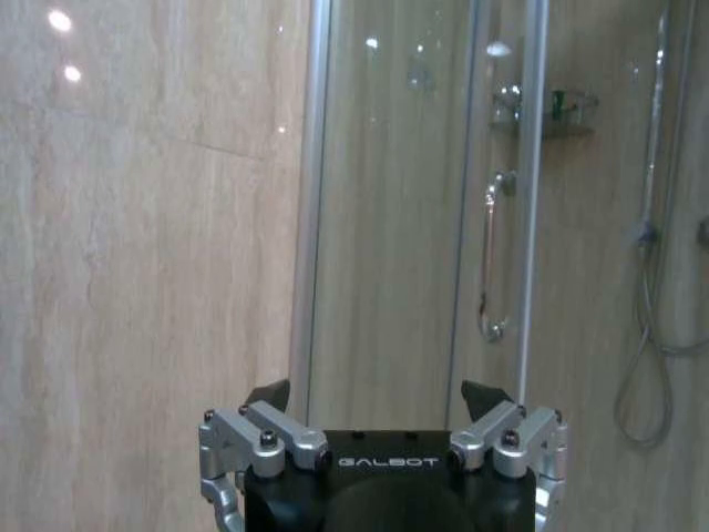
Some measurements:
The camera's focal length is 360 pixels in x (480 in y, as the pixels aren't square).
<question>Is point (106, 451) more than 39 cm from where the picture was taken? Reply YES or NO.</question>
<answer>YES</answer>
